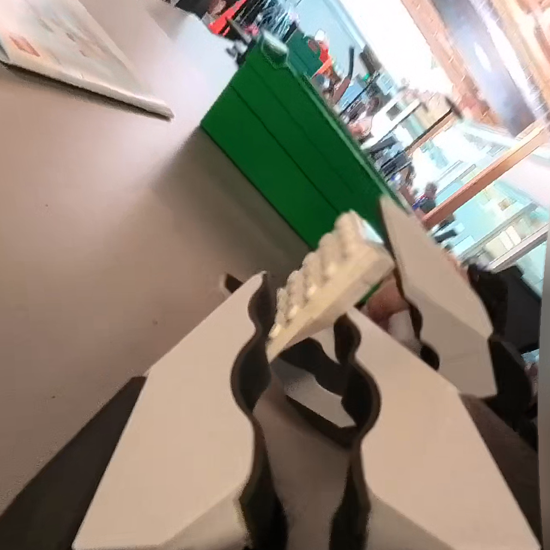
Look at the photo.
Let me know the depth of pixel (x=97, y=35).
I'd estimate 40.5 centimetres.
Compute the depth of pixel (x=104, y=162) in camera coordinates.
Roughly 27.9 centimetres from the viewpoint.
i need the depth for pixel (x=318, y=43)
It's roughly 429.2 centimetres from the lens.
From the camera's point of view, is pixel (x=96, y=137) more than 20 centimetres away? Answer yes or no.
Yes
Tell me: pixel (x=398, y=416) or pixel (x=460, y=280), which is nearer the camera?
Pixel (x=398, y=416) is nearer.
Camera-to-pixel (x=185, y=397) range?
Roughly 9.0 centimetres.
